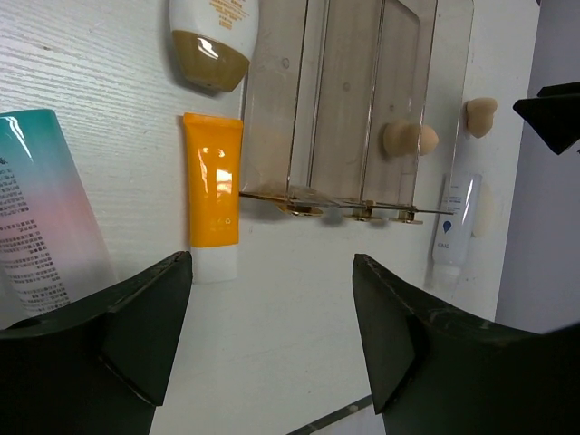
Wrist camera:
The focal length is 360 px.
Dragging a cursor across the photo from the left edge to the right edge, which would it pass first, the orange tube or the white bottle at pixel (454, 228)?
The orange tube.
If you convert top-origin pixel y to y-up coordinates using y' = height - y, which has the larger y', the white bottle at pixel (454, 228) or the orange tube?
The orange tube.
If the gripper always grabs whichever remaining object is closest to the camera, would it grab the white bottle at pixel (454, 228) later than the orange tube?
Yes.
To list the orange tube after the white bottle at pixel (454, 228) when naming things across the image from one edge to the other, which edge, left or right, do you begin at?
Right.
